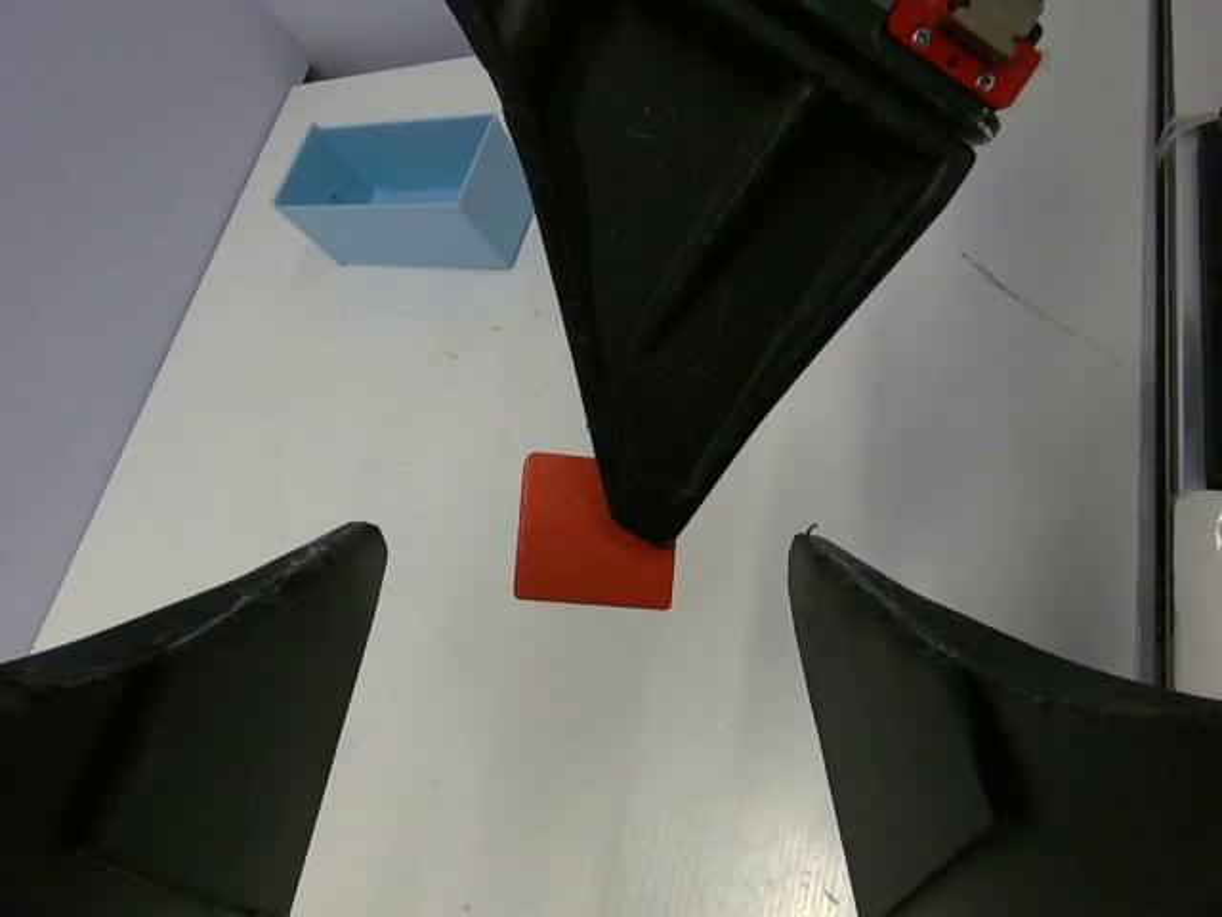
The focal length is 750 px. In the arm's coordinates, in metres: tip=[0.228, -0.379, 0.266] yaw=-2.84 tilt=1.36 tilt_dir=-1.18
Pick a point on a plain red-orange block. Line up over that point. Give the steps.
Plain red-orange block: pixel (579, 558)
Where the gripper would land: (580, 549)
Gap right in the picture ≈ 0.003 m
Gap up in the picture ≈ -0.004 m
Picture right, in the arm's axes = (cos(yaw), sin(yaw)) = (cos(-2.84), sin(-2.84)) = (-0.955, -0.297)
Picture up, in the arm's axes = (-sin(yaw), cos(yaw)) = (0.297, -0.955)
Move = gap right × picture right + gap up × picture up = 0.003 × (-0.955, -0.297) + (-0.004) × (0.297, -0.955) = (-0.004, 0.003) m
Goal = tip + move = (0.228, -0.379) + (-0.004, 0.003) = (0.224, -0.376) m
Length of the move = √((-0.004)² + 0.003²) = 0.005 m
Already lined up (within 0.02 m)? 0.005 < 0.02, so yes
